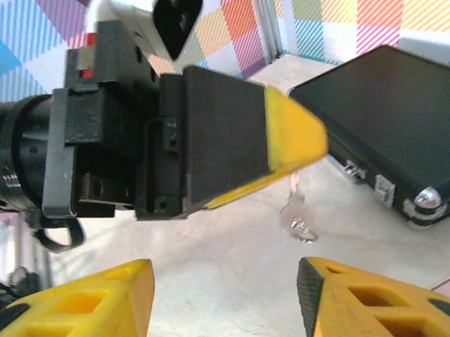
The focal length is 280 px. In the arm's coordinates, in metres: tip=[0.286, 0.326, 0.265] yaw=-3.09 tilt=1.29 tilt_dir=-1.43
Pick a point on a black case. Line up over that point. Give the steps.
Black case: pixel (380, 112)
Spot straight below the gripper: below the image
Error right in the image ≈ 0.169 m
Error up in the image ≈ 0.285 m
Image right, in the arm's axes = (cos(yaw), sin(yaw)) = (cos(-3.09), sin(-3.09)) = (-0.999, -0.052)
Image up, in the arm's axes = (-sin(yaw), cos(yaw)) = (0.052, -0.999)
Move = error right × image right + error up × image up = 0.169 × (-0.999, -0.052) + 0.285 × (0.052, -0.999) = (-0.154, -0.294) m
Target = tip + move = (0.286, 0.326) + (-0.154, -0.294) = (0.132, 0.032) m
Distance to move = √((-0.154)² + (-0.294)²) = 0.332 m
Lined up already (within 0.02 m)? 0.332 ≥ 0.02, so no
